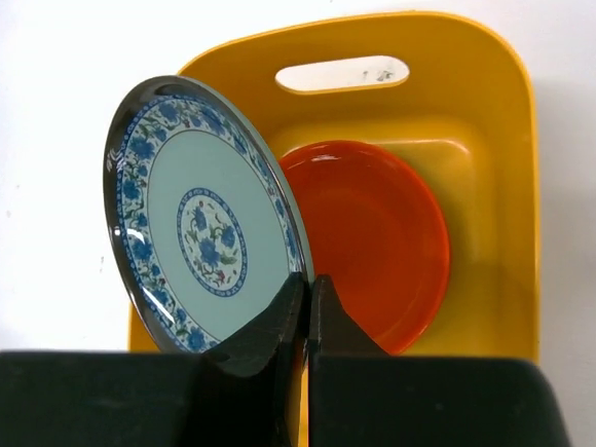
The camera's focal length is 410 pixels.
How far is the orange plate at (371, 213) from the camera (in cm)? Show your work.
Real size ≈ 13.6 cm
Edges: (345, 141), (411, 342)
Size in pixels = √((411 - 345)² + (342 - 141)²) = 212 px
Depth = focal length · real size / size in pixels = 410 · 13.6 / 212 = 26.3 cm
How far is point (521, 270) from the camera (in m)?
0.202
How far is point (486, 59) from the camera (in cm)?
18.8
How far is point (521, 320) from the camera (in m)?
0.204
